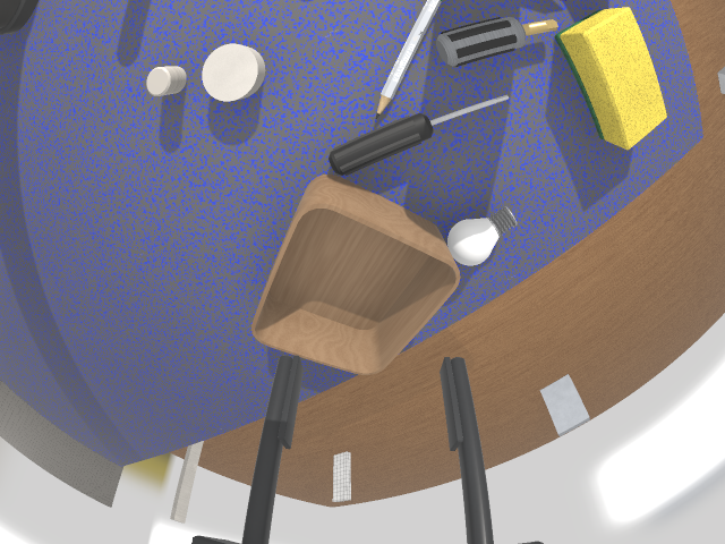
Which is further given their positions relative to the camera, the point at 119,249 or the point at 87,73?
the point at 119,249

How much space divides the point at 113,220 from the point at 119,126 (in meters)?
0.089

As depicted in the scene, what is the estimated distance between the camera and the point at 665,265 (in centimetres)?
144.2

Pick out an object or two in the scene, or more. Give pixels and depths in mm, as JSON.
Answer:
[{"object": "bin", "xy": [352, 279], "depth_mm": 250}, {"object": "bulb", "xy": [478, 237], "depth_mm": 198}, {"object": "cap", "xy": [232, 73], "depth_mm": 142}, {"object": "sponge", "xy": [614, 75], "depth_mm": 120}, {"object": "pencil", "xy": [407, 53], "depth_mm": 148}, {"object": "screwdriver", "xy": [391, 139], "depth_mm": 171}]

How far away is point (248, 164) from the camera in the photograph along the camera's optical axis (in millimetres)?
194

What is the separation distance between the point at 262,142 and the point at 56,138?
0.215 meters

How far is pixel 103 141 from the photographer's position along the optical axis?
16.7 centimetres

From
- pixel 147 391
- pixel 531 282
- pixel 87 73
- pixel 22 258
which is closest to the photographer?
pixel 87 73

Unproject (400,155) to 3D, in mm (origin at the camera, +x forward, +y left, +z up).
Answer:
(195, -26, 79)

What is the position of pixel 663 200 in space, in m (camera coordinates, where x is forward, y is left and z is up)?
(1.152, -1.820, 0.435)

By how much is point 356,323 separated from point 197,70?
247mm

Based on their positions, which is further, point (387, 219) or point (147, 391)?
point (147, 391)

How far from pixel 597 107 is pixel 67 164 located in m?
0.444

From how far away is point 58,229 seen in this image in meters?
0.206

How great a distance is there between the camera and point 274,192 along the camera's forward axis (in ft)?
0.678

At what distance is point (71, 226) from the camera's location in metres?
0.206

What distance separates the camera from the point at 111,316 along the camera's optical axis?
0.278 m

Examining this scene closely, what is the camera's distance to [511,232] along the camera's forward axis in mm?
231
